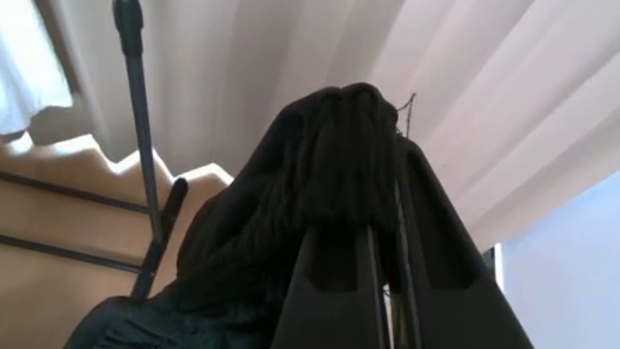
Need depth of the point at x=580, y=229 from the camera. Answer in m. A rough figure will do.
1.06 metres
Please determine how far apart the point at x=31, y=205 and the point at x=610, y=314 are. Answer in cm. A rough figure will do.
140 centimetres
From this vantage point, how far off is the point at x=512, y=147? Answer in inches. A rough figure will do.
39 inches
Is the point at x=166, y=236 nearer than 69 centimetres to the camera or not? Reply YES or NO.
NO
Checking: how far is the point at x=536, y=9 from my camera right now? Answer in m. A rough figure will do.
0.68 metres
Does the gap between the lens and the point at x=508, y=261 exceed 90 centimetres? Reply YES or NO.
YES
